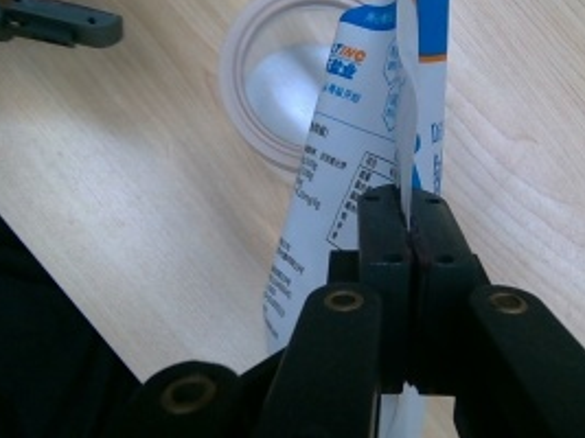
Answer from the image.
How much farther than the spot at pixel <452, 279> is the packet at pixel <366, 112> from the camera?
4.5 cm behind.

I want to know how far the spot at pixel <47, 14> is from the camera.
20.5 cm.

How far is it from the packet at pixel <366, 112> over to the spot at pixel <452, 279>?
The distance is about 5.9 cm.

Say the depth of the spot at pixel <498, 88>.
It's roughly 27.3 cm from the lens.

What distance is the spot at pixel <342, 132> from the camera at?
Roughly 12.8 cm.

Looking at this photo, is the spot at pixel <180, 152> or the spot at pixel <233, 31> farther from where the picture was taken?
The more distant is the spot at pixel <180, 152>.

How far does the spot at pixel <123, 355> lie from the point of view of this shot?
Maybe 28.1 cm.

